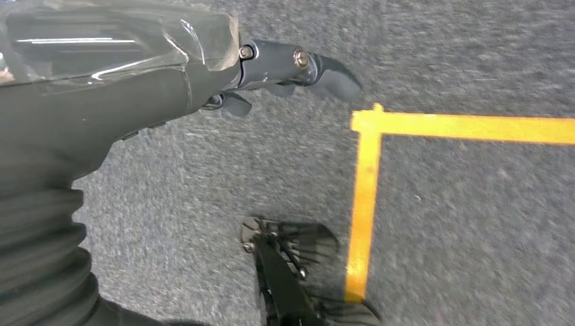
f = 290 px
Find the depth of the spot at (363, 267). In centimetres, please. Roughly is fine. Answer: 38 cm.
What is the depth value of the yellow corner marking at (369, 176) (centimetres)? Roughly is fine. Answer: 37 cm.
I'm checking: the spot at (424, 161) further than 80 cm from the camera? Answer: No.
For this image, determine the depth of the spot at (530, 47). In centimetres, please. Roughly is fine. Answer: 30 cm.
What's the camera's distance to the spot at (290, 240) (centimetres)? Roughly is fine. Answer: 40 cm.
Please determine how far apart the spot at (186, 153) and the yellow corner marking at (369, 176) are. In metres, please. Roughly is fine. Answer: 0.28 m.
